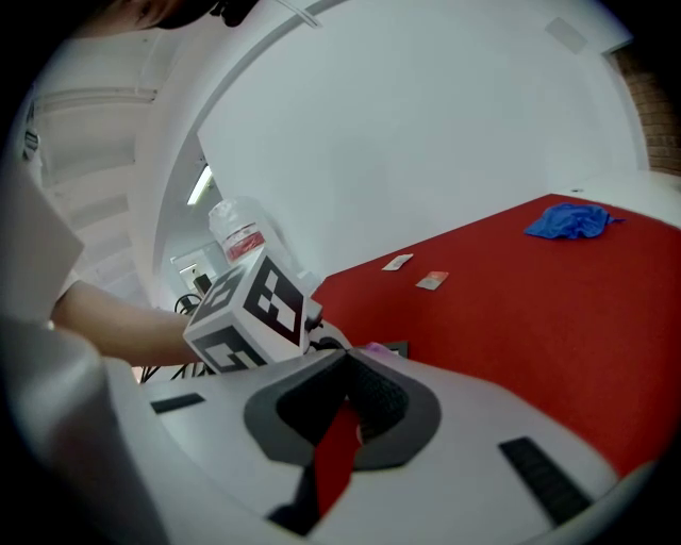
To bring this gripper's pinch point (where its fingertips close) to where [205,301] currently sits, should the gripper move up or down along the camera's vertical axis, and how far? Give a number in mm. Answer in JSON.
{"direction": "up", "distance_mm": 30}

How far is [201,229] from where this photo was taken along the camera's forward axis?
10.417ft

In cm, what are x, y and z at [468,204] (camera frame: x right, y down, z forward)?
(50.6, -26.9, 52.5)

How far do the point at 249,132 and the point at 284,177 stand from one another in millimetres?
366

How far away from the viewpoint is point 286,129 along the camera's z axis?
0.587 meters

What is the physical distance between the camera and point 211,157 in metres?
0.742

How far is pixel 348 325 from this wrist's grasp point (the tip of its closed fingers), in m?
0.295

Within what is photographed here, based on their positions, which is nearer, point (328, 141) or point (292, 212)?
point (328, 141)

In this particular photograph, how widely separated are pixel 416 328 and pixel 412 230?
19.13 inches

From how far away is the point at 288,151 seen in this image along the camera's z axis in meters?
0.633

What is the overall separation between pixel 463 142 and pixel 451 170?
0.132 m

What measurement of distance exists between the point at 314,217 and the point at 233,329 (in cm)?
73.1

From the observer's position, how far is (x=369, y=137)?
1.739 feet

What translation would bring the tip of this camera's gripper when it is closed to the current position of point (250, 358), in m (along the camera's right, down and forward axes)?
(-0.048, -0.001, -0.026)

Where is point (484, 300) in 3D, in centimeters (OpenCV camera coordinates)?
(25.6, 5.3, 23.4)

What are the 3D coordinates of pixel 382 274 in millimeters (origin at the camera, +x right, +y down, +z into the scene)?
(137, 10, 556)

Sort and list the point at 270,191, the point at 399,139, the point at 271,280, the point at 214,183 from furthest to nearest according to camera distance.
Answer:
the point at 214,183, the point at 270,191, the point at 399,139, the point at 271,280

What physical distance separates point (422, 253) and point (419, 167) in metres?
0.343

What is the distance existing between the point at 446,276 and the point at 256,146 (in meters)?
1.016

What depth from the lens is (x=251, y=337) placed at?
0.248 ft

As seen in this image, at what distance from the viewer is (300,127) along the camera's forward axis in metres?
0.571

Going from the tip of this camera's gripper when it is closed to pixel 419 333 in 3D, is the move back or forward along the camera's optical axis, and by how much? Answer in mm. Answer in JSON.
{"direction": "forward", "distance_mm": 153}

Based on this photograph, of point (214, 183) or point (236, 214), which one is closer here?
point (236, 214)

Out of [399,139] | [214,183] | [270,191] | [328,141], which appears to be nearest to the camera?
[399,139]

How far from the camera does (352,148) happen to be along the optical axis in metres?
0.566

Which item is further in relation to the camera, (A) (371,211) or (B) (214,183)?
(B) (214,183)

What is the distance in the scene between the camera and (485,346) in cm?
16.9
